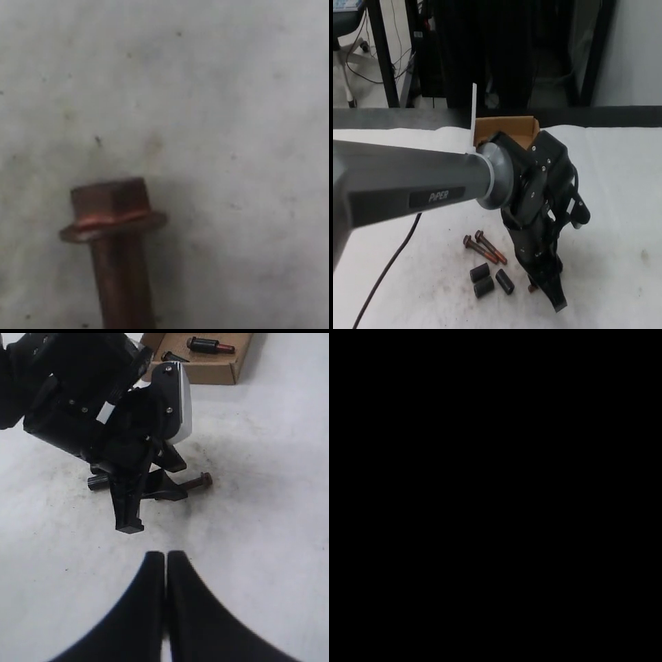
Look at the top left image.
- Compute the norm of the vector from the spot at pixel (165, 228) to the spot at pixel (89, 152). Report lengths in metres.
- About 0.021 m.
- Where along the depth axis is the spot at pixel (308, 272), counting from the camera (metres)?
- Its depth is about 0.136 m.
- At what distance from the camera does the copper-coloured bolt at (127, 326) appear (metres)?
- 0.122 m or so.
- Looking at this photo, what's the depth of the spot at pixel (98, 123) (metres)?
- Depth: 0.135 m.
